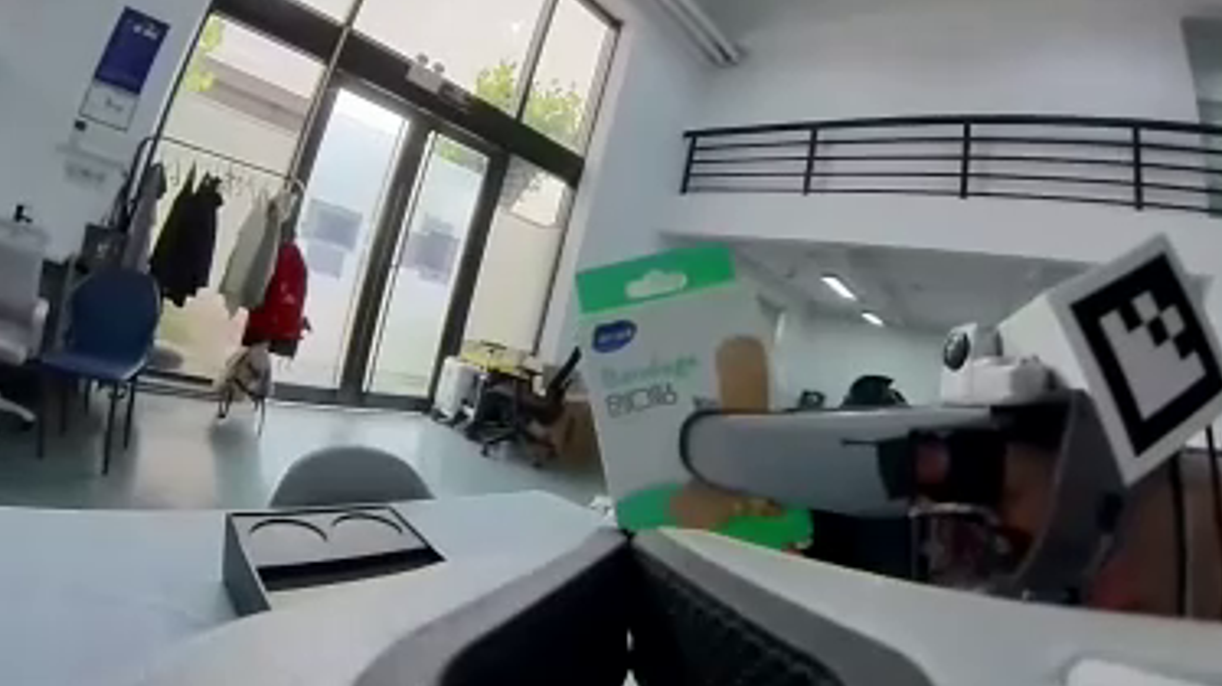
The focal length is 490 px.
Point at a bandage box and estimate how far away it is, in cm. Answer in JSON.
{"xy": [671, 328], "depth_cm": 19.6}
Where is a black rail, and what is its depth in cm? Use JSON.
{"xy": [1034, 158], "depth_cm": 362.2}
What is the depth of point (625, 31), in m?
5.23
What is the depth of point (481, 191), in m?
4.30
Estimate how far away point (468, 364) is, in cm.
393.8
